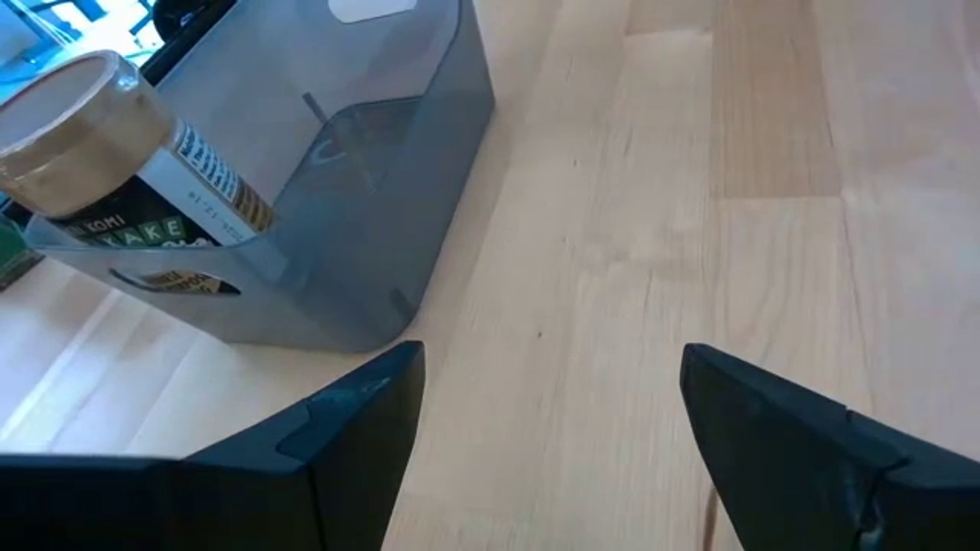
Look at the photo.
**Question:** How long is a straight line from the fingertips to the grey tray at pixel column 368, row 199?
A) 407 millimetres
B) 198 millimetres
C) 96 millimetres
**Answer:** C) 96 millimetres

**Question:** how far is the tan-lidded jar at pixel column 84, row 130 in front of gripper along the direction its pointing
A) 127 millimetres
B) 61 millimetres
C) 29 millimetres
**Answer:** B) 61 millimetres

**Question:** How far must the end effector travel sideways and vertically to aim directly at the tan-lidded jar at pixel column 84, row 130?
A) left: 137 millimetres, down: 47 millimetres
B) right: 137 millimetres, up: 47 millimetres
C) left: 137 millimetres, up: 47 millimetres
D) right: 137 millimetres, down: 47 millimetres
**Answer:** C) left: 137 millimetres, up: 47 millimetres

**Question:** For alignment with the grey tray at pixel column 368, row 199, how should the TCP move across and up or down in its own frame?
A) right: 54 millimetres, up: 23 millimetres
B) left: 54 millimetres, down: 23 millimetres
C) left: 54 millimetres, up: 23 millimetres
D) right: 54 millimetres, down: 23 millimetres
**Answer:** C) left: 54 millimetres, up: 23 millimetres

